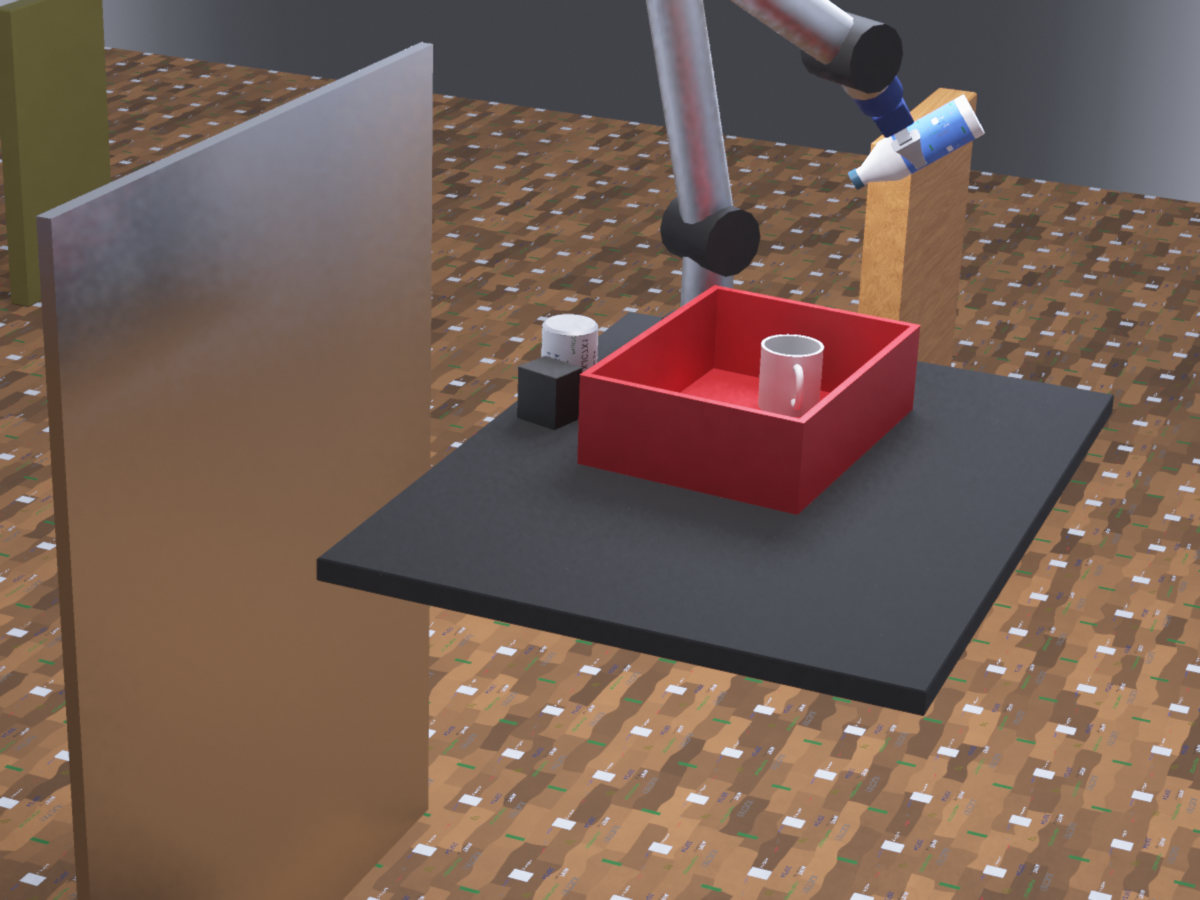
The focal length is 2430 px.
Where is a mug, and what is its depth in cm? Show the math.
Location: (790, 375)
Edges: (760, 373), (820, 377)
Apparent span = √((820 − 760)² + (377 − 373)²) = 60 px
Real span ≈ 7.9 cm
Depth = focal length × real span ÷ apparent span = 2430 × 7.9 ÷ 60 = 319.9 cm
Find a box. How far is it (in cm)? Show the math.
Location: (548, 392)
Edges: (546, 427), (550, 358)
Apparent span = √((550 − 546)² + (427 − 358)²) = 69 px
Real span ≈ 9.1 cm
Depth = focal length × real span ÷ apparent span = 2430 × 9.1 ÷ 69 = 320.5 cm
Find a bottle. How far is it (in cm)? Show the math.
Location: (933, 139)
Edges: (852, 181), (974, 114)
Apparent span = √((974 − 852)² + (181 − 114)²) = 139 px
Real span ≈ 20.4 cm
Depth = focal length × real span ÷ apparent span = 2430 × 20.4 ÷ 139 = 356.6 cm
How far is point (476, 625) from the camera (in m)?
4.703
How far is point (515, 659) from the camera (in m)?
4.579
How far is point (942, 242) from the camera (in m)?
4.693
